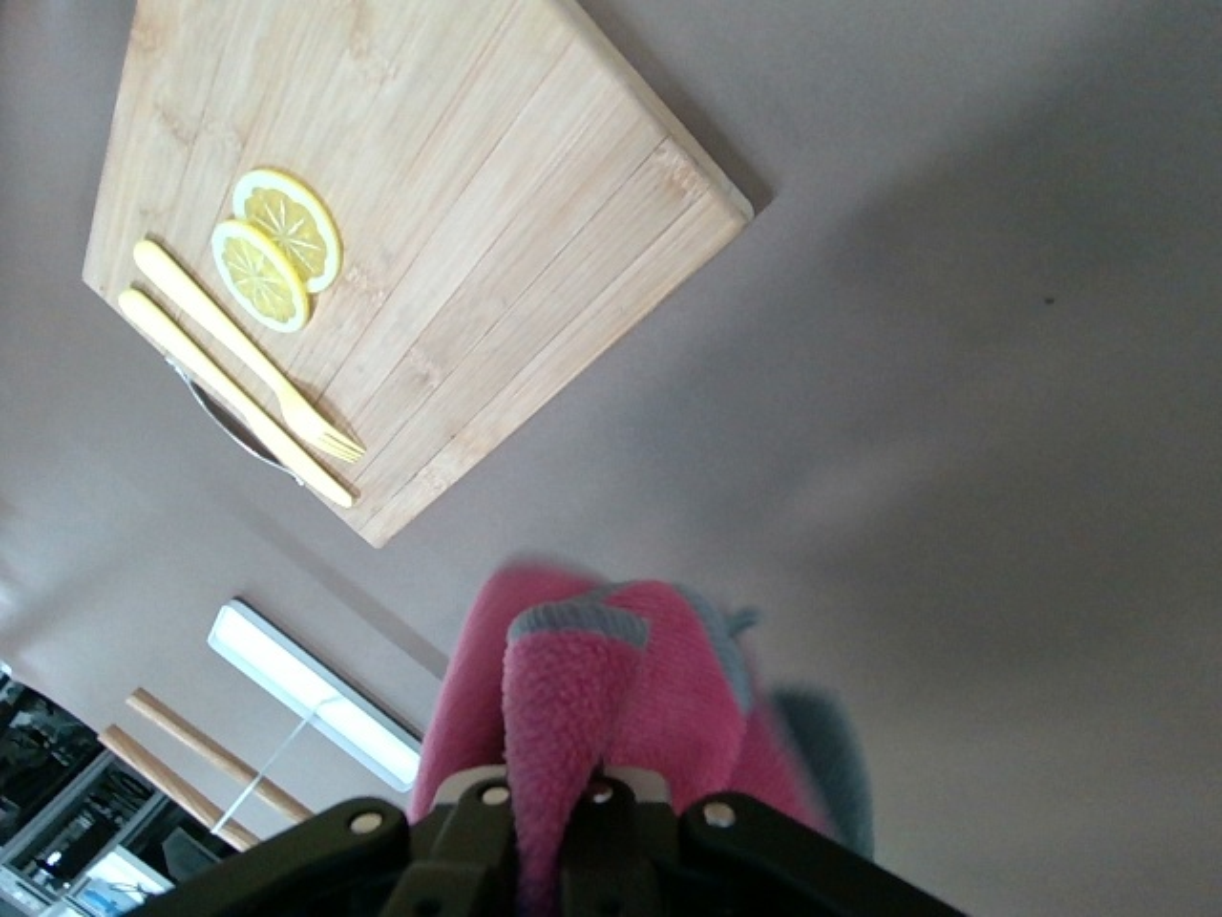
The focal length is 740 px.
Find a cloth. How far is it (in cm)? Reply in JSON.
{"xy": [579, 673], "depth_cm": 12.9}
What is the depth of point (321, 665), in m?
0.635
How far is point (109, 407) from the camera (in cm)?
53.2
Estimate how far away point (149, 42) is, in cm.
31.8
